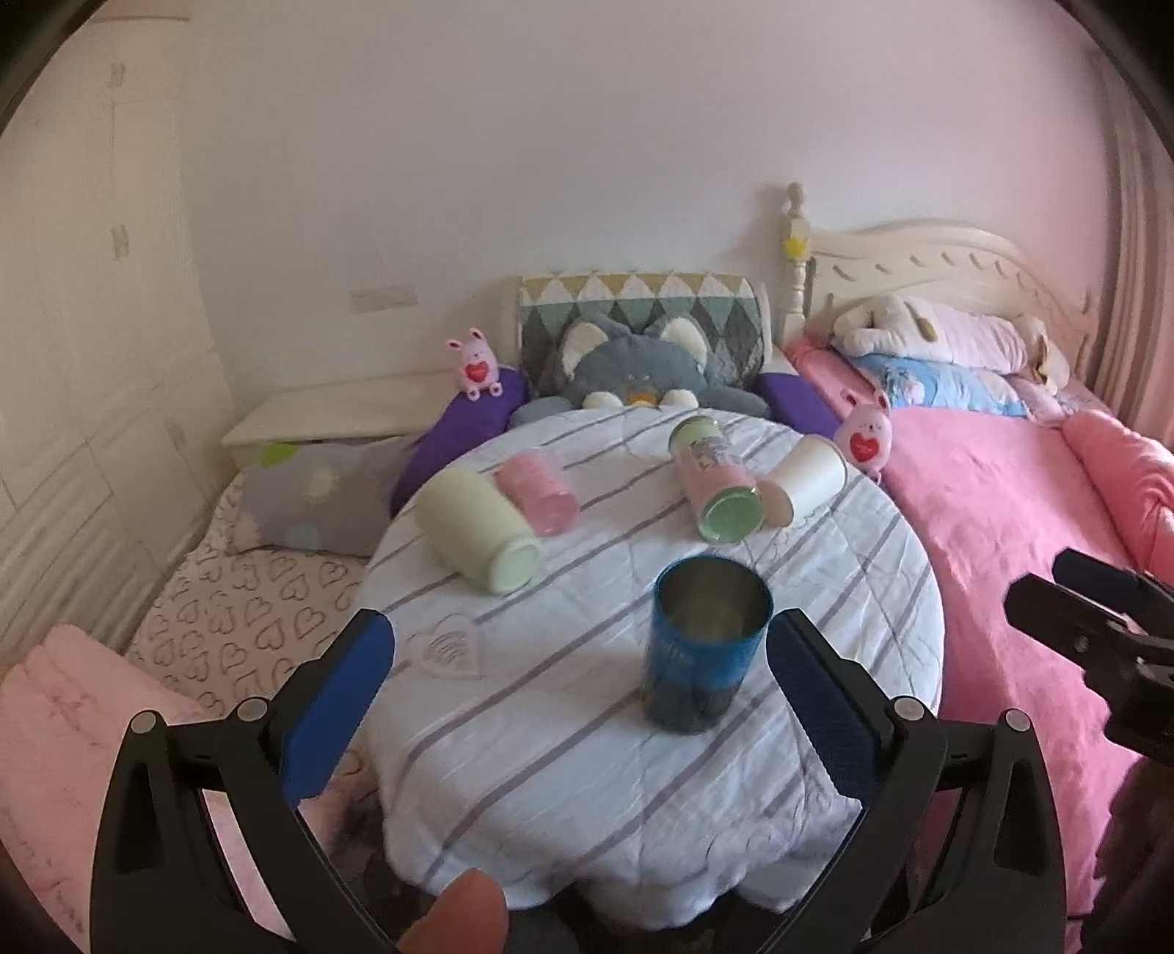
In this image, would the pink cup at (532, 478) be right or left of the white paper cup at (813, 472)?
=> left
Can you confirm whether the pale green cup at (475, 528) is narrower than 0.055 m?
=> no
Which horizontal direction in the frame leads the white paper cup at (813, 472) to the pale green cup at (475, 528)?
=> left
